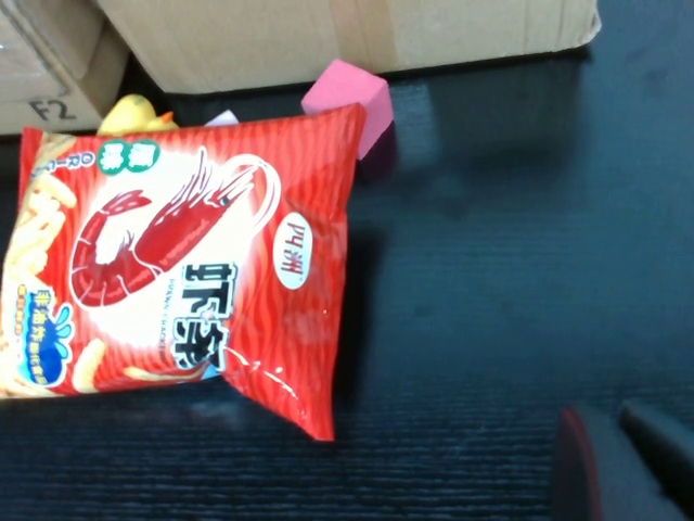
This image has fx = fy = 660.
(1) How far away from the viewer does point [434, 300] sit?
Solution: 34.6 cm
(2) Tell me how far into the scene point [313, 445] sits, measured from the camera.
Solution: 32.6 cm
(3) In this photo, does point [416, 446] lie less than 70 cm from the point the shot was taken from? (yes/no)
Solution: yes
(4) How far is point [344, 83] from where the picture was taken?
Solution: 37.9 cm
